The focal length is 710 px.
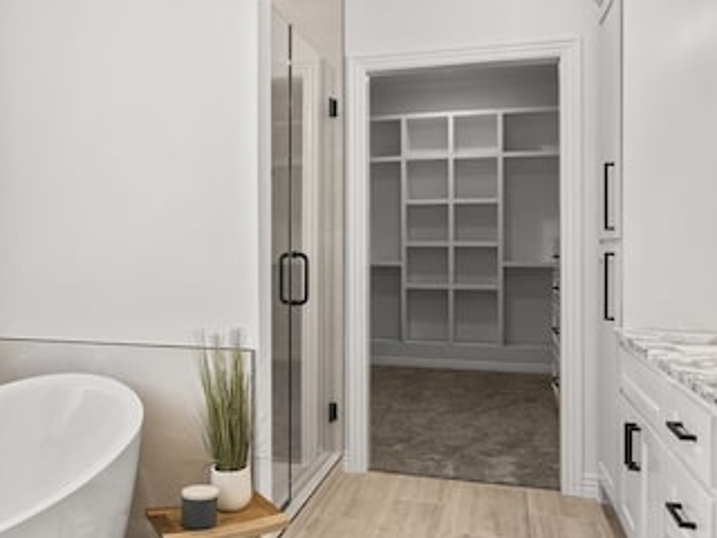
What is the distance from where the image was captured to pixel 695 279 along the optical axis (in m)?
2.87

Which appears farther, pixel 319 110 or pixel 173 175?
pixel 319 110

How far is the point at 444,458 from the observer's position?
3971 millimetres

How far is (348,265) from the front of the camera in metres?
3.66

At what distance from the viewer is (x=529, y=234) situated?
21.4ft

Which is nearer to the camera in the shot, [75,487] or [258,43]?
[75,487]

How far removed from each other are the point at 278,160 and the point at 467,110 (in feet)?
13.2

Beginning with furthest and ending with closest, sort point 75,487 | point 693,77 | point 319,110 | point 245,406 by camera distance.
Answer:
point 319,110 > point 693,77 > point 245,406 > point 75,487

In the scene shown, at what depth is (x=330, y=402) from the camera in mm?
3604

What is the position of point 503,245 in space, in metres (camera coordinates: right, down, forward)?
(1.26, -0.22, 6.45)

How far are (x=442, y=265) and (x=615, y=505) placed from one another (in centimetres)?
380

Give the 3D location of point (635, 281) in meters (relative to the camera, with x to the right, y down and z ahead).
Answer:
(1.08, 0.04, 2.91)

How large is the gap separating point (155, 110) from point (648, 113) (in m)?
1.89

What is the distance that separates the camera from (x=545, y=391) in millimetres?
5739

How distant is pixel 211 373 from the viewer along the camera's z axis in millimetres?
2364

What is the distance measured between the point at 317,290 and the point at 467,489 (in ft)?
3.94

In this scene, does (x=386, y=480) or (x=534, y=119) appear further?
(x=534, y=119)

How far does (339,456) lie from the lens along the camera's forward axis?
3715 mm

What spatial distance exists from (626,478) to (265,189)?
5.76 ft

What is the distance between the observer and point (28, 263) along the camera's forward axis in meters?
2.58

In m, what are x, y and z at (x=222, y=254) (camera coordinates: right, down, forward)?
(-0.47, -0.05, 2.40)

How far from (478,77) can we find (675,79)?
3.71 metres

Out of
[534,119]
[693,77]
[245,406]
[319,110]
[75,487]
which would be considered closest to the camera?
[75,487]
